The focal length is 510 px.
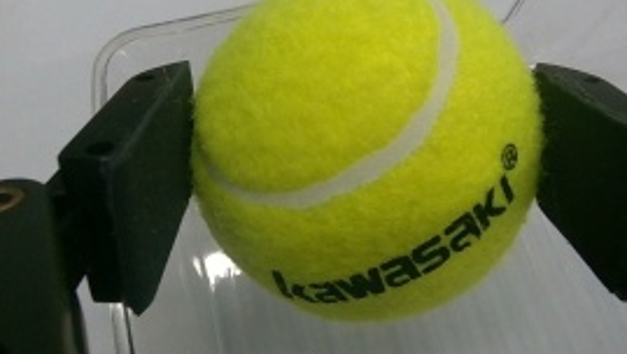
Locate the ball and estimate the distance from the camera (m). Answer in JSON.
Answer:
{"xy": [364, 143], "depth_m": 0.063}

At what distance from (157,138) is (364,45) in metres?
0.037

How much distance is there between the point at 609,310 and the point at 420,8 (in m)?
0.144

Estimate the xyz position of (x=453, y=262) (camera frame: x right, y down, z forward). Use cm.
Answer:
(2.0, 1.2, 7.1)

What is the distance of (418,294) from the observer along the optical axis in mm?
74

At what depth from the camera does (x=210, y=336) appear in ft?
0.536

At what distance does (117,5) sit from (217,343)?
0.494 ft

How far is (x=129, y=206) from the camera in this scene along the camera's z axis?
72 millimetres

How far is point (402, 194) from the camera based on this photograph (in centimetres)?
6.4

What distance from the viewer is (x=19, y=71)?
211 mm

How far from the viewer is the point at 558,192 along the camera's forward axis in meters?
0.089

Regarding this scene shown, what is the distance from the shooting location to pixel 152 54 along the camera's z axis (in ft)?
0.429

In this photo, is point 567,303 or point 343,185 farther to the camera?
point 567,303

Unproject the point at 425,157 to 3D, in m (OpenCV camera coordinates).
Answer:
(0.014, -0.003, 0.063)

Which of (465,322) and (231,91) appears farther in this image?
(465,322)

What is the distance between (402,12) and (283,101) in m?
0.020

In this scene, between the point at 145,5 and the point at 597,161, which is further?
the point at 145,5

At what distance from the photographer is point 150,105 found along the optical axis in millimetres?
81
